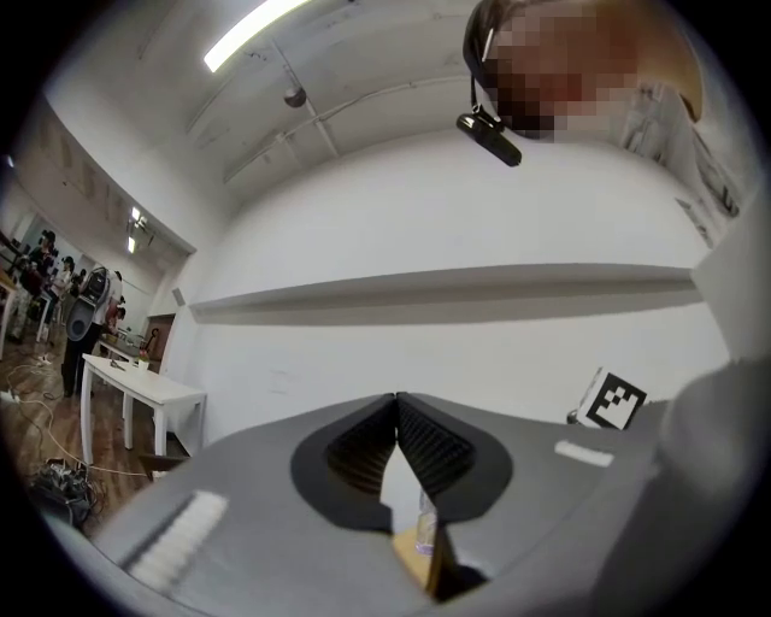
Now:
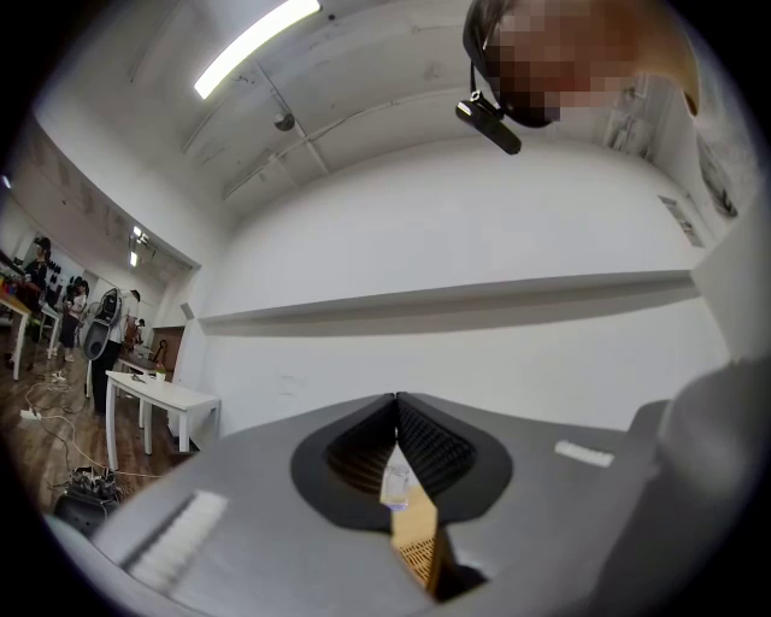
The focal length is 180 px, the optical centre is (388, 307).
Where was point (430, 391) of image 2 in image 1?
[457, 393]
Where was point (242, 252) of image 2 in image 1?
[241, 235]
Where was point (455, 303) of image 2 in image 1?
[485, 290]
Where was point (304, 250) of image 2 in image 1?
[308, 228]
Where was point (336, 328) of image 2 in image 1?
[341, 316]
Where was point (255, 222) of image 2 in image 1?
[257, 205]
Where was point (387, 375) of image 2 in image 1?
[403, 373]
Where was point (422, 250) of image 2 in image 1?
[448, 227]
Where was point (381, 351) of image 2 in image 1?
[396, 344]
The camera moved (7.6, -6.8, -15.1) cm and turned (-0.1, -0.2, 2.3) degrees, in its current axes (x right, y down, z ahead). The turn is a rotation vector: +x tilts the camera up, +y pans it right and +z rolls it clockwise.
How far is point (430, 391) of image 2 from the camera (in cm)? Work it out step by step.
Same point in image 1: (457, 393)
Lens distortion: too large to triangulate
Depth ≈ 74.0 cm
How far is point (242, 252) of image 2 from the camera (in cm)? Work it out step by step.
Same point in image 1: (241, 235)
Lens distortion: too large to triangulate
Depth ≈ 158.2 cm
